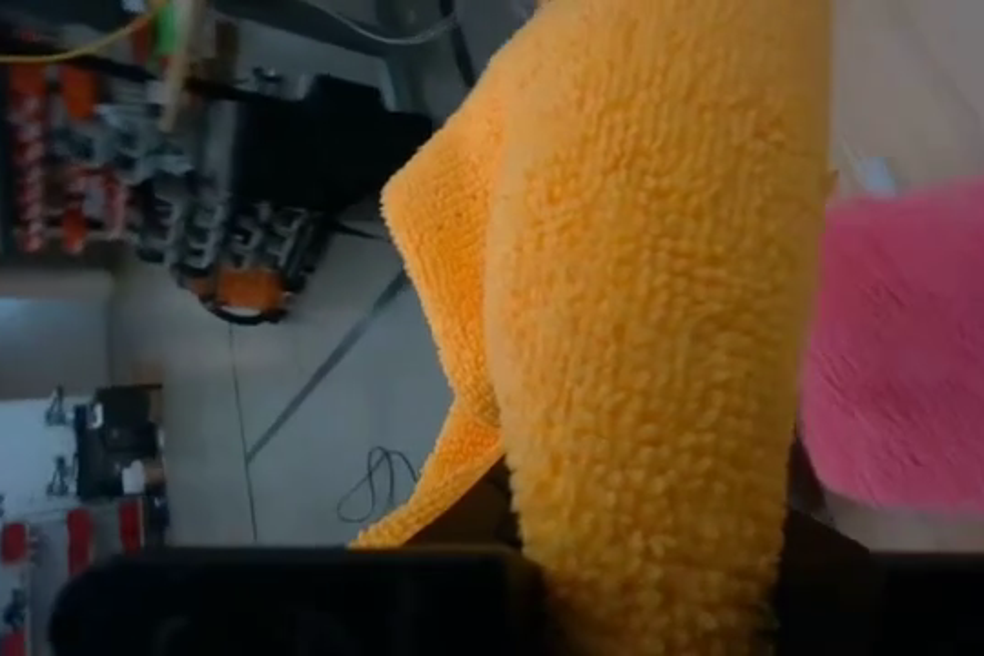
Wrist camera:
Prompt: Straight-line distance, gripper fingertips to the folded orange towel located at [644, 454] (inches)?
Response: 2.0 in

